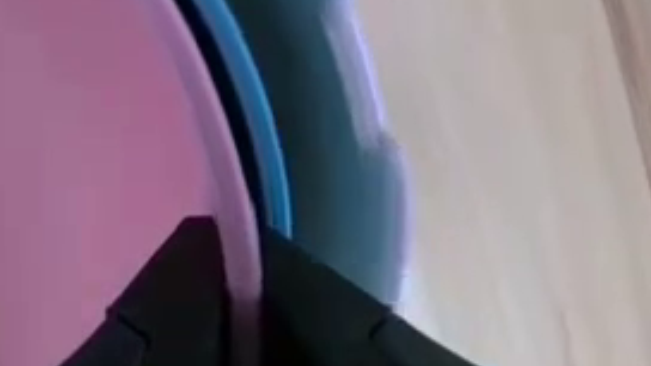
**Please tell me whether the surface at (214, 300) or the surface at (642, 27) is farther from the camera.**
the surface at (642, 27)

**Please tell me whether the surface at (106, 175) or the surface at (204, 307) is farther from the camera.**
the surface at (106, 175)

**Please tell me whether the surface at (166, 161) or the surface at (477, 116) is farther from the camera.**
the surface at (477, 116)

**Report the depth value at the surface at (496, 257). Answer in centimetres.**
approximately 22.9 cm

